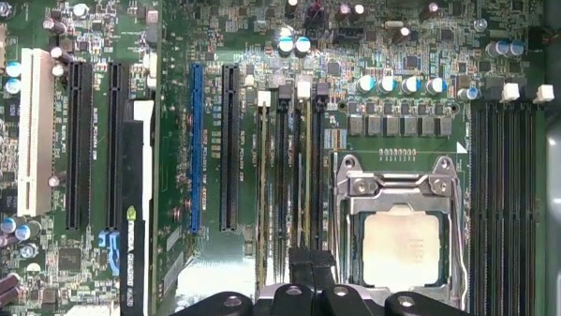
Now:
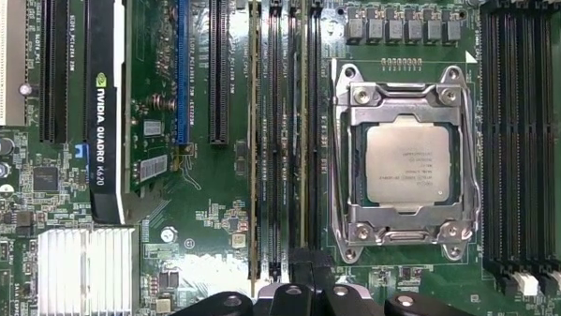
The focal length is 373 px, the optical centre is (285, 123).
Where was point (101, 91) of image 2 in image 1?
[131, 223]
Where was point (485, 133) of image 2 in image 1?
[473, 218]
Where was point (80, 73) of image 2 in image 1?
[102, 163]
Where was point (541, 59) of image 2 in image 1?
[526, 152]
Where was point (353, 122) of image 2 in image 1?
[352, 211]
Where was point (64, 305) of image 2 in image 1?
out of view
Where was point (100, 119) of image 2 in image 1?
[130, 248]
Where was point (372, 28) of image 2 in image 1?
[371, 124]
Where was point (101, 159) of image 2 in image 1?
[131, 283]
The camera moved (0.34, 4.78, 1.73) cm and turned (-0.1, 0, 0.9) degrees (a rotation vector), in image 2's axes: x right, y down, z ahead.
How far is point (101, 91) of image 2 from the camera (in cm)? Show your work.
Same point in image 1: (131, 223)
Lens distortion: small
With the camera's turn undone = (131, 223) rotated by (0.1, 0, -0.9) degrees = (133, 225)
Parallax in y = 225 - 91 = 134 px
Pixels from centre = 225 - 123 = 102 px
Depth = (focal length * move down - pixels from centre * move ahead) / parallax = (373 * 4.78 - 102 * 1.73) / 134 = (1782.94 - 176.46) / 134 = 1606.48 / 134 = 12.0 cm
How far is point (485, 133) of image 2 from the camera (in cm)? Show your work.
Same point in image 1: (473, 218)
Lens distortion: small
With the camera's turn undone = (473, 218) rotated by (0.1, 0, -0.9) degrees = (474, 214)
Parallax in y = 214 - 133 = 81 px
Pixels from centre = 214 - 123 = 91 px
Depth = (focal length * move down - pixels from centre * move ahead) / parallax = (373 * 4.78 - 91 * 1.73) / 81 = (1782.94 - 157.43) / 81 = 1625.51 / 81 = 20.1 cm
